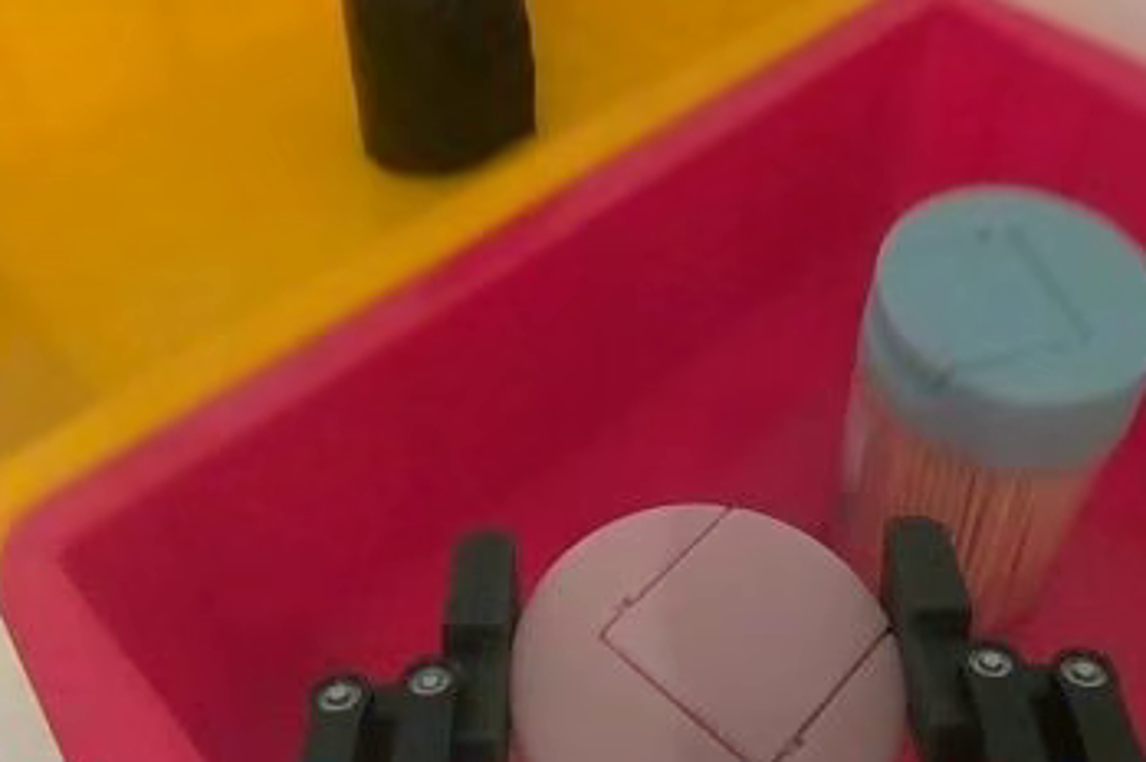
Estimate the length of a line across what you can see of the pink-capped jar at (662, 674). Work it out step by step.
True span ~ 4.6 cm
Endpoints: (515, 681), (899, 665)
Span in pixels = sqrt((899 - 515)**2 + (681 - 665)**2) = 384 px
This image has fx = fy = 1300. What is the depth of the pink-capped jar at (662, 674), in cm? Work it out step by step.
Depth = focal length * true span / span in pixels = 1300 * 4.6 / 384 = 15.6 cm
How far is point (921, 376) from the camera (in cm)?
18.5
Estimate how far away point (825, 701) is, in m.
0.151
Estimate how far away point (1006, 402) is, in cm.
17.8
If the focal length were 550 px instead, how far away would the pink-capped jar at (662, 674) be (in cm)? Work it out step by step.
Depth = focal length * true span / span in pixels = 550 * 4.6 / 384 = 6.6 cm
